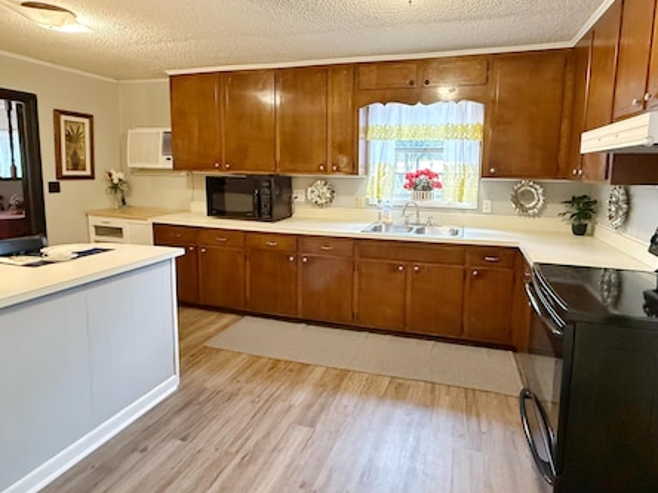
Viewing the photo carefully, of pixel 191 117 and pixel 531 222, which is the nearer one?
pixel 531 222

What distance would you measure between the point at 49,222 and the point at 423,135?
144 inches

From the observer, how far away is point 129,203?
480cm

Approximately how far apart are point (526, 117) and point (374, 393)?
7.42 feet

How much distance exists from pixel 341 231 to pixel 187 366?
146cm

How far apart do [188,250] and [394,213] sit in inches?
76.8

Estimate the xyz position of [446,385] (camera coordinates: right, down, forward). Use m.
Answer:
(0.77, 0.88, 2.59)

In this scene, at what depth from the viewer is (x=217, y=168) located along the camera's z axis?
393 centimetres

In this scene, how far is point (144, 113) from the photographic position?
4.53m

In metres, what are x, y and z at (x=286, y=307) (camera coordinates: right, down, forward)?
(-0.35, 0.51, 3.58)

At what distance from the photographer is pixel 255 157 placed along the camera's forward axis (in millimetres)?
3748

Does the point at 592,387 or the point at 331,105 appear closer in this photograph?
the point at 592,387

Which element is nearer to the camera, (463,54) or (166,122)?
(463,54)

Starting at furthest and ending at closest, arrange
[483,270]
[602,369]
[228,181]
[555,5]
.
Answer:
[228,181] → [483,270] → [555,5] → [602,369]

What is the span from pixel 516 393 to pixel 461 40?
95.1 inches

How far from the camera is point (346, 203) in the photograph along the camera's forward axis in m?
3.86

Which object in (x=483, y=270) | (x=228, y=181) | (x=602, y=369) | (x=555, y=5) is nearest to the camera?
(x=602, y=369)

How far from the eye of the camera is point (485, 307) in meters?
2.94

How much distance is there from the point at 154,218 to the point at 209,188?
595 mm

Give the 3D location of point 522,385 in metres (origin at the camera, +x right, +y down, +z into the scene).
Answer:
(1.25, 0.88, 2.53)

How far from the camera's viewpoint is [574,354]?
1394 millimetres

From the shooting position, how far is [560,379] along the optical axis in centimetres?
144

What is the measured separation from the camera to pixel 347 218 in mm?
3785
